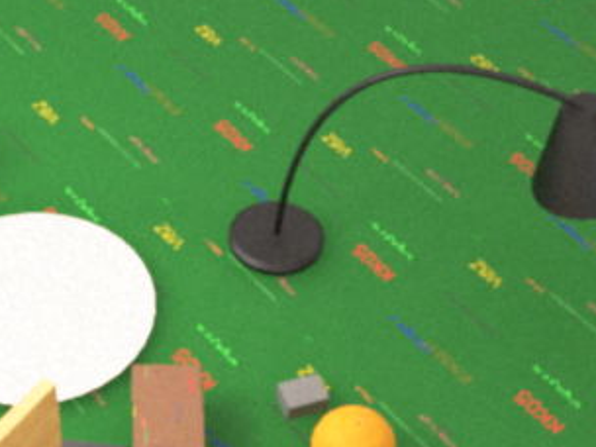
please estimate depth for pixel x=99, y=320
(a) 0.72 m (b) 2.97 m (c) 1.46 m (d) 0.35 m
(c) 1.46 m
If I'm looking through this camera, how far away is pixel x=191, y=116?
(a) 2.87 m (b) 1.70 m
(b) 1.70 m
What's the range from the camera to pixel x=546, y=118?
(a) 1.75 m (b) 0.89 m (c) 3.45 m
(a) 1.75 m
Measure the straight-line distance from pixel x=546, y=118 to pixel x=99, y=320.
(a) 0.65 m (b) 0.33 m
(a) 0.65 m
